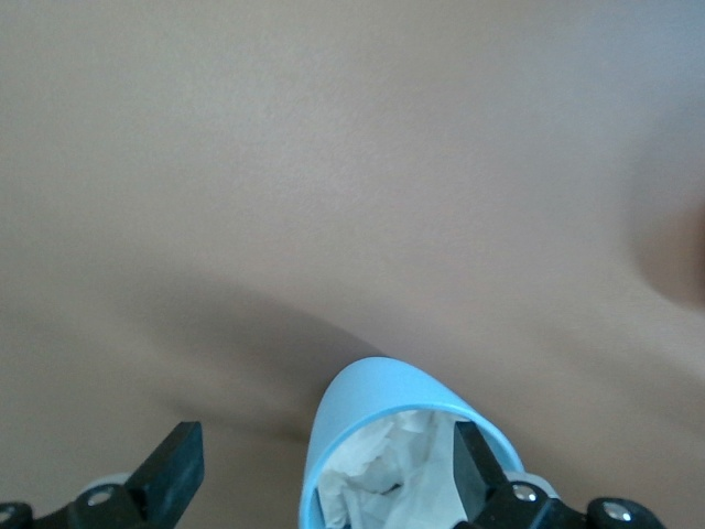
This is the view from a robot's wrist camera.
Q: quick q: pixel column 457, row 247 under 50 cm from the cam? Yes or no?
A: yes
Q: depth from camera for pixel column 66, row 200
I need it in cm. Just the number.
A: 22.1
Q: Give me the depth of pixel column 582, row 22. I need it in cm. Just the number.
A: 23.4
Q: Between pixel column 379, row 328 and pixel column 79, row 172, what's the distance, in cm? Just the number.
A: 17.9
Q: Along the viewing direction, how far away is pixel column 208, row 189, in cm? Just the number.
A: 22.6
Q: How far would I have to move to get from pixel column 490, row 132 to pixel column 582, row 22 in a straight line, in cm? Just the number.
A: 7.9
Q: From the viewpoint of this shot, is pixel column 490, row 132 under 10 cm away? Yes or no?
A: no
Q: So how far away from us is pixel column 379, row 328 in this picture, in cm? Just the number.
A: 24.1
